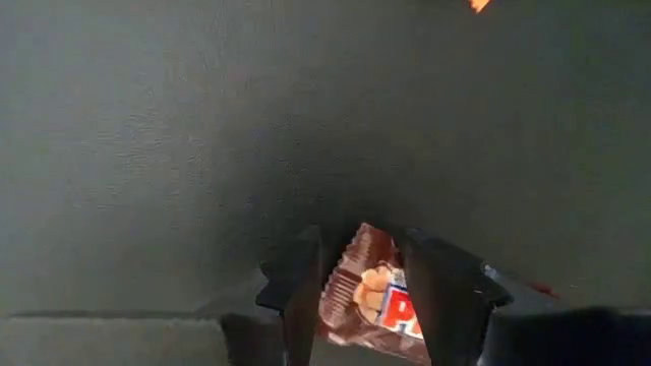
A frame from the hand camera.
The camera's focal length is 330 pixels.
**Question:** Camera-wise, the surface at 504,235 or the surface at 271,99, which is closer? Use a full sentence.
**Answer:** Of the two, the surface at 504,235 and the surface at 271,99, the one nearest the camera is the surface at 271,99.

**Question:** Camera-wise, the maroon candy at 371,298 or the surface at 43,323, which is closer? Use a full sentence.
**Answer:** Of the two, the maroon candy at 371,298 and the surface at 43,323, the one nearest the camera is the surface at 43,323.

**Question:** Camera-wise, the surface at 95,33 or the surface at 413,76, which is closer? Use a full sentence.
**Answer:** Of the two, the surface at 95,33 and the surface at 413,76, the one nearest the camera is the surface at 95,33.

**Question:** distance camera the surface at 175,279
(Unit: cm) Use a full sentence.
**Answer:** From where the picture was taken, the surface at 175,279 is about 9.7 centimetres away.

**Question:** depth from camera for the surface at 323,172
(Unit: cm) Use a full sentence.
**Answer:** The camera is separated from the surface at 323,172 by 10.7 centimetres.

